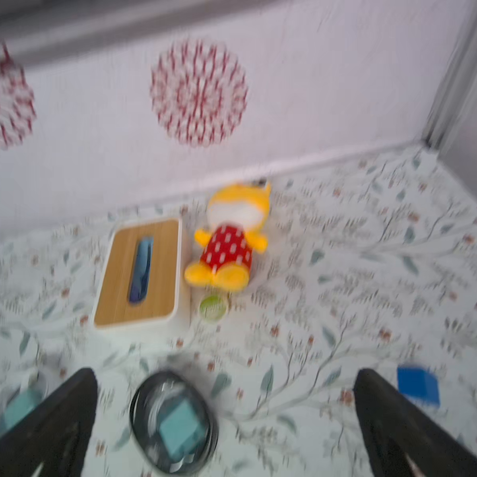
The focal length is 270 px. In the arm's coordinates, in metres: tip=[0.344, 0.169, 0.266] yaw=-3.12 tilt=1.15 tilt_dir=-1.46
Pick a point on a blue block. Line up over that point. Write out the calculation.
Blue block: pixel (417, 381)
Where the gripper would land: (274, 439)
Offset right in the image ~ 0.166 m
Offset up in the image ~ 0.049 m
Image right, in the arm's axes = (cos(yaw), sin(yaw)) = (cos(-3.12), sin(-3.12)) = (-1.000, -0.022)
Image up, in the arm's axes = (-sin(yaw), cos(yaw)) = (0.022, -1.000)
Move = offset right * image right + offset up * image up = 0.166 * (-1.000, -0.022) + 0.049 * (0.022, -1.000) = (-0.165, -0.053) m
Target = tip + move = (0.344, 0.169) + (-0.165, -0.053) = (0.179, 0.116) m
Length of the move = sqrt((-0.165)**2 + (-0.053)**2) = 0.173 m
Lined up before moving (within 0.02 m)? 0.173 >= 0.02, so no
